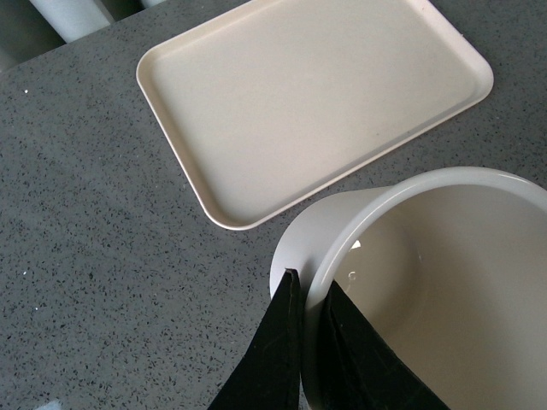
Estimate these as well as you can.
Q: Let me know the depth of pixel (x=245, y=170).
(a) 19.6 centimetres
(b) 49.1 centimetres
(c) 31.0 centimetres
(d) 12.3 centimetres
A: (c)
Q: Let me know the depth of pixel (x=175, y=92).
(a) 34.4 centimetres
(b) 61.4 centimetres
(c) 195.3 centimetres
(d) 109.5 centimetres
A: (a)
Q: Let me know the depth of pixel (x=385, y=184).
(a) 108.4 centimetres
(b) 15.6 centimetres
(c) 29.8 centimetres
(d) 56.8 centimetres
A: (c)
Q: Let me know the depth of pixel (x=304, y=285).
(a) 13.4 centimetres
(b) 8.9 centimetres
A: (b)
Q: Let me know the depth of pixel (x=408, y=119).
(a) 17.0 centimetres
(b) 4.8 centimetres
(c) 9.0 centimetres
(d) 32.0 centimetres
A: (d)
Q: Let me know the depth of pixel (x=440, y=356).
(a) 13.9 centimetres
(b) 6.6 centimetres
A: (a)
